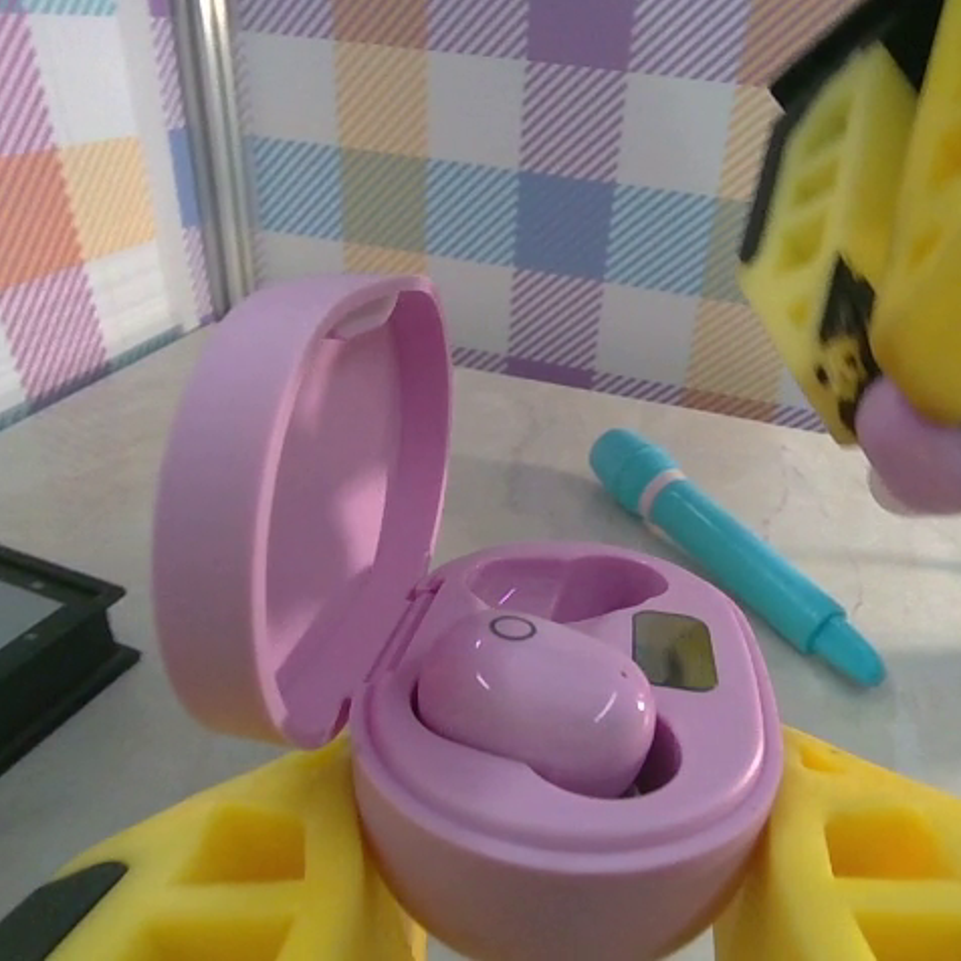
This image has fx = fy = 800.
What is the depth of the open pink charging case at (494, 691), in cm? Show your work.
Actual span ≈ 5.6 cm
Opposite edges: (194, 376), (710, 919)
Span in the image = √((710 − 194)² + (919 − 376)²) = 749 px
Distance = focal length × actual span / span in the image = 800 × 5.6 / 749 = 6.0 cm
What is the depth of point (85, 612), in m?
0.348
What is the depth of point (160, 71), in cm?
68.2
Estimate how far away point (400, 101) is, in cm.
70.3
